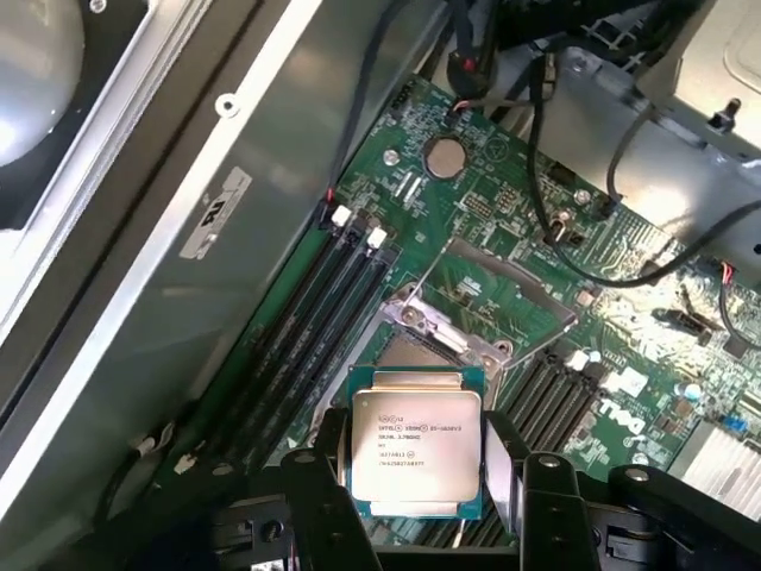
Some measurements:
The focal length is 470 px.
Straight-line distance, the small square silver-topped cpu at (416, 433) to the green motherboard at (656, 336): 17.0cm.
